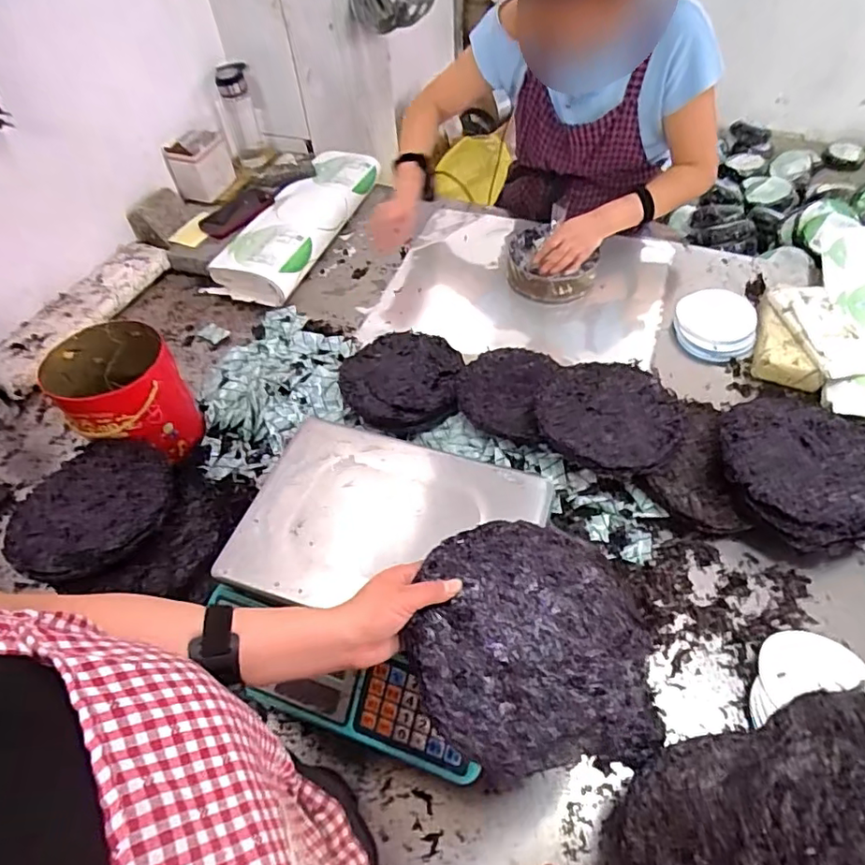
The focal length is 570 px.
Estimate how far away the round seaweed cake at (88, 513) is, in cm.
73.0
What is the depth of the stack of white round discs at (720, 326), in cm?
101.8
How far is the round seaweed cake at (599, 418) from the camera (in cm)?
81.8
